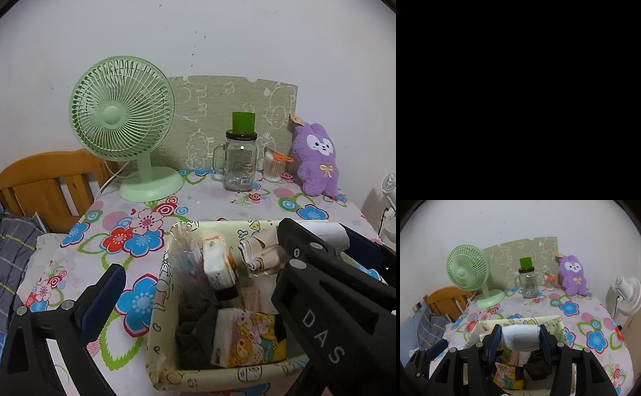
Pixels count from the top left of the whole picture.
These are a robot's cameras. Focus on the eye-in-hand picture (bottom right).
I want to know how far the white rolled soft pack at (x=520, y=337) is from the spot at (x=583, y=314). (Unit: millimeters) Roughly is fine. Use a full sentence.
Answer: distance from the white rolled soft pack at (x=520, y=337) to the spot at (x=583, y=314) is roughly 294 mm
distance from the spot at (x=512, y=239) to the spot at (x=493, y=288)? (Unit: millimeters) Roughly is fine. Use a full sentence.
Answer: The real-world distance between the spot at (x=512, y=239) and the spot at (x=493, y=288) is approximately 333 mm.
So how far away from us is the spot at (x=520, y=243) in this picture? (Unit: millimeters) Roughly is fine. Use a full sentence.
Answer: The range from the camera to the spot at (x=520, y=243) is 422 mm.
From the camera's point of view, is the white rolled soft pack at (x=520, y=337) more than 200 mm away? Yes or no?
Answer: no
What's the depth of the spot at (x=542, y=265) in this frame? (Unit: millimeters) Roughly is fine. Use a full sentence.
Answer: The camera is separated from the spot at (x=542, y=265) by 479 mm.
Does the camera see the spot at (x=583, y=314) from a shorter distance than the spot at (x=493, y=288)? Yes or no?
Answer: yes
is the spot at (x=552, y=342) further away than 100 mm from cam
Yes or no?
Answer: no
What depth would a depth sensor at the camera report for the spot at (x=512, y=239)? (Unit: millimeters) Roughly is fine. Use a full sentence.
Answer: The camera is separated from the spot at (x=512, y=239) by 410 mm.
